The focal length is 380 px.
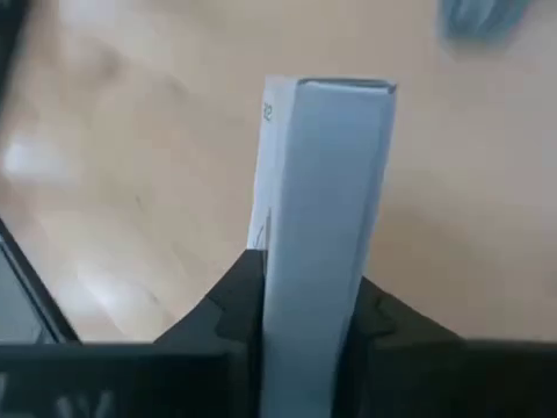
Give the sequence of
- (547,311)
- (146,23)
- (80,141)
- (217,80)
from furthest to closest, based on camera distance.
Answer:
(80,141), (146,23), (217,80), (547,311)

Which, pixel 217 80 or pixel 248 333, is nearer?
pixel 248 333

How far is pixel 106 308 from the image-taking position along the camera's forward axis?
0.294 m

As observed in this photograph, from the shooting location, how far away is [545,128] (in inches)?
6.14

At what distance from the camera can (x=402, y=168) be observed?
0.599ft

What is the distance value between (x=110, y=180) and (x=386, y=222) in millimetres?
224

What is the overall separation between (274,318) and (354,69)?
0.165 metres

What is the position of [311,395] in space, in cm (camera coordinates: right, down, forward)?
(0.6, 3.5, 7.1)

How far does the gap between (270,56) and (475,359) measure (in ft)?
0.707

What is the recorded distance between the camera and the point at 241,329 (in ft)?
0.206

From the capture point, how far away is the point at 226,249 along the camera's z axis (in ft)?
0.766

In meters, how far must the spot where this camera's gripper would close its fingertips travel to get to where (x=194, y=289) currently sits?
0.151

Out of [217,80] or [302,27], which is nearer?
[302,27]

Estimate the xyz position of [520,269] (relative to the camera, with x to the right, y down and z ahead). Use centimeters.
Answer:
(9.5, 2.4, 15.7)

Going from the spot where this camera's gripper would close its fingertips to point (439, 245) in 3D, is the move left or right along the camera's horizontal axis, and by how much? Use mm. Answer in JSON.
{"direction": "right", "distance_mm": 69}

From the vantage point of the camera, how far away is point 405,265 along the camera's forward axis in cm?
17.9

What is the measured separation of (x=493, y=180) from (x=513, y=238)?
0.024m

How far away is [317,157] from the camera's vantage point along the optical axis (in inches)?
2.26

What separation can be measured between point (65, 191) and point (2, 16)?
0.237m

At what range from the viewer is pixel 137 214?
0.920 feet

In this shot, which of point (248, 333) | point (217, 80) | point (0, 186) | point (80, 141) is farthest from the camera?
point (0, 186)

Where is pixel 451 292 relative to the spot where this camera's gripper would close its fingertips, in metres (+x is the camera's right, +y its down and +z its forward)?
(0.073, 0.017, 0.059)

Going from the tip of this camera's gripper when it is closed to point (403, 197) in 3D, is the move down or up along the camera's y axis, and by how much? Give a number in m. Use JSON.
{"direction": "up", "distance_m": 0.024}

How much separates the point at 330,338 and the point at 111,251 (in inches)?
10.59

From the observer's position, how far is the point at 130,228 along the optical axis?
285mm

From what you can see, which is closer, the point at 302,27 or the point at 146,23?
the point at 302,27

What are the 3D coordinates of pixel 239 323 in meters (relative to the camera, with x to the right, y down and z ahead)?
(-0.007, 0.019, 0.064)
